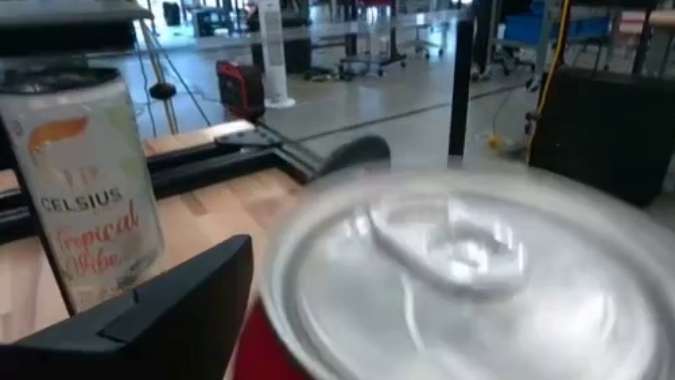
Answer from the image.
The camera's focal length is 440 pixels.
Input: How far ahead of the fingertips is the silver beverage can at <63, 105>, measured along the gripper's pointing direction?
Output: About 104 mm, forward only.
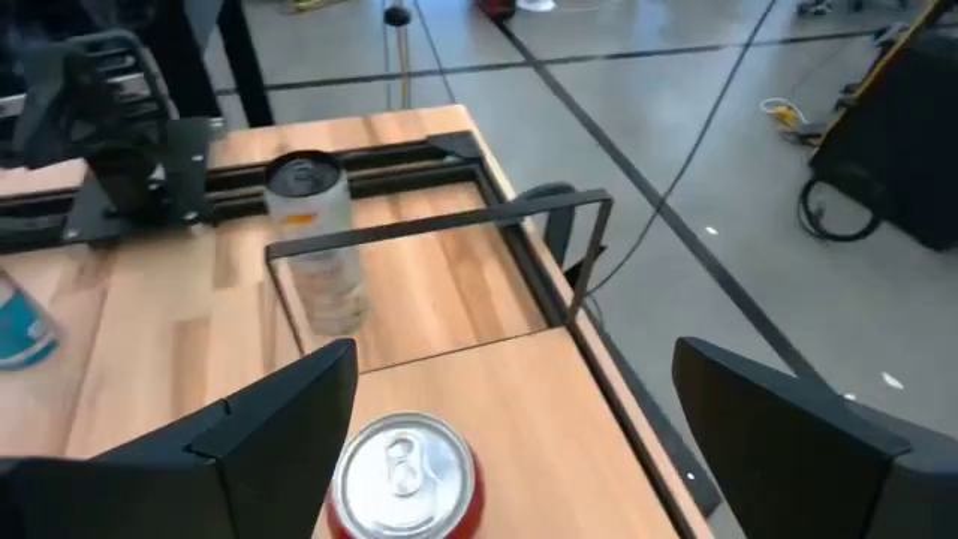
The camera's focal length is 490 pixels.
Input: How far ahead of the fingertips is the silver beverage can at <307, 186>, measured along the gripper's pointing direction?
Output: About 234 mm, forward only.
